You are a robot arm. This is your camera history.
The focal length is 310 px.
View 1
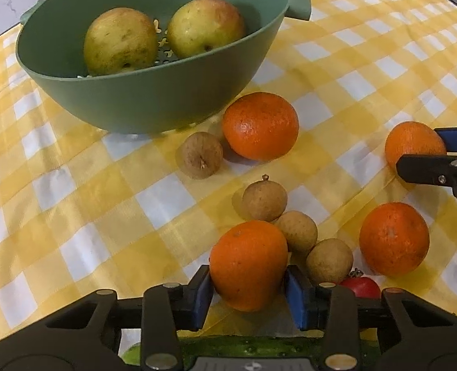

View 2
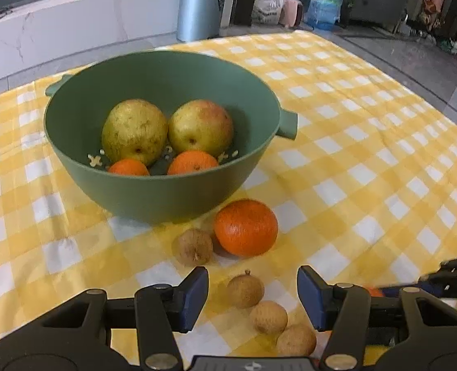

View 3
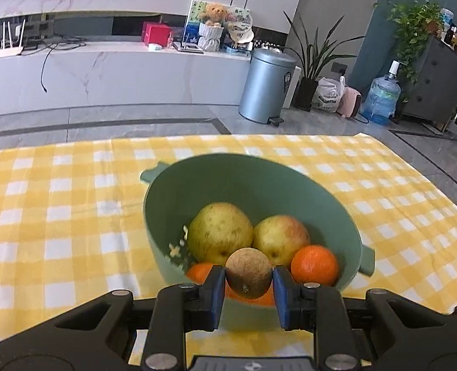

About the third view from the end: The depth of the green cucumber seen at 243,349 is 120mm.
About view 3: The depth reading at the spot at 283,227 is 289mm.
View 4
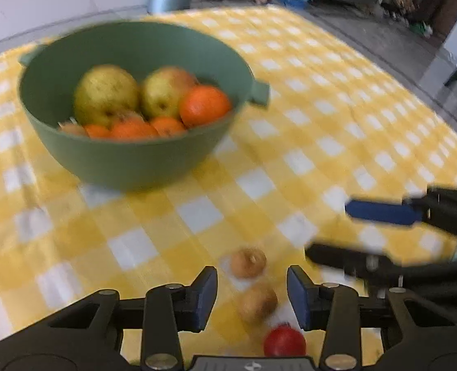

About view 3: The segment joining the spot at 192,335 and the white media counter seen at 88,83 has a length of 1530mm.
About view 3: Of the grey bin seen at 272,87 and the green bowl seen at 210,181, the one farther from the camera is the grey bin.
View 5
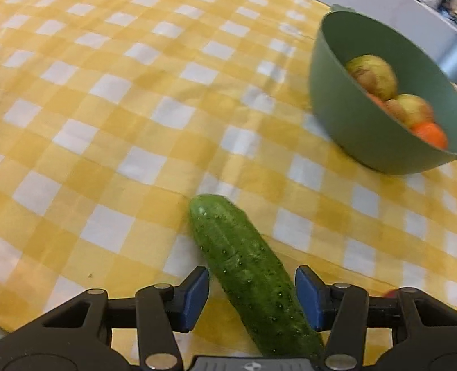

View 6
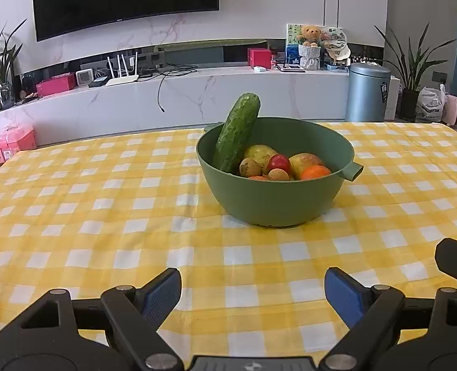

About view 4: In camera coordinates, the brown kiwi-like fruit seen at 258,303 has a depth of 207mm.
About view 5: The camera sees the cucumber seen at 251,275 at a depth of 164mm.
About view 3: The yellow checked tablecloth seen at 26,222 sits 292mm from the camera.
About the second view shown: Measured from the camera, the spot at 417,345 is 55mm away.
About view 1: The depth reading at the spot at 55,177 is 198mm.
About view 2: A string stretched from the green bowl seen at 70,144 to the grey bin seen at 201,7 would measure 1503mm.
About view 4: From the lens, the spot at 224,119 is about 202mm away.
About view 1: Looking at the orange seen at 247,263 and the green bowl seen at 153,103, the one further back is the green bowl.
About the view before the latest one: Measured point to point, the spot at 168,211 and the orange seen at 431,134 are 236mm apart.
